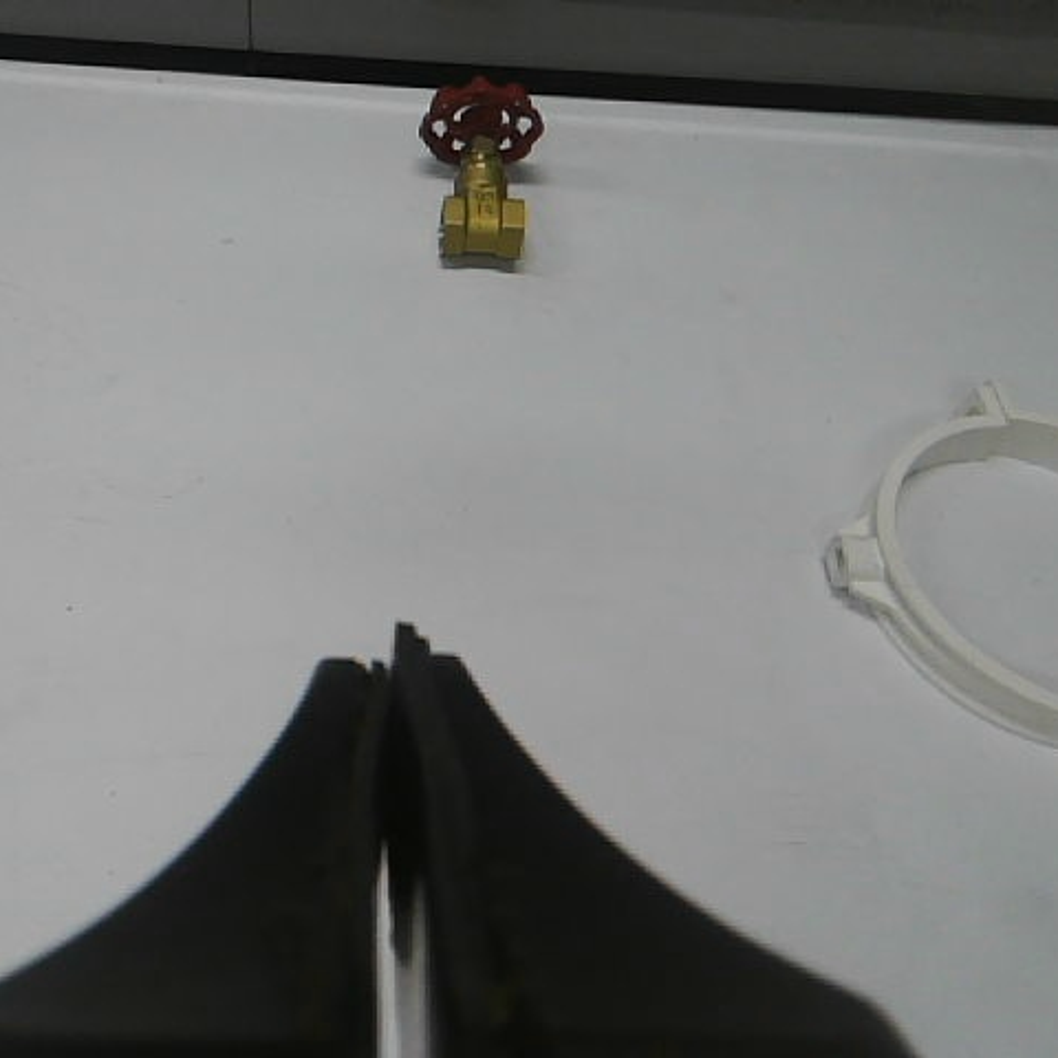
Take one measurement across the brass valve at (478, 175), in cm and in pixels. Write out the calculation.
Actual span ≈ 7.4 cm
Edges: (476, 251), (482, 77)
Span in pixels = sqrt((482 - 476)^2 + (251 - 77)^2) = 174 px
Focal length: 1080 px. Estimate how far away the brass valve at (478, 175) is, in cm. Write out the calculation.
Distance = focal length * actual span / span in pixels = 1080 * 7.4 / 174 = 45.9 cm
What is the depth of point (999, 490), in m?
0.41
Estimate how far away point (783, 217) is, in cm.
49.3
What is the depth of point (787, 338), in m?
0.45
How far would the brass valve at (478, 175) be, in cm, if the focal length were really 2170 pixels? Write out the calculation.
Distance = focal length * actual span / span in pixels = 2170 * 7.4 / 174 = 92.3 cm
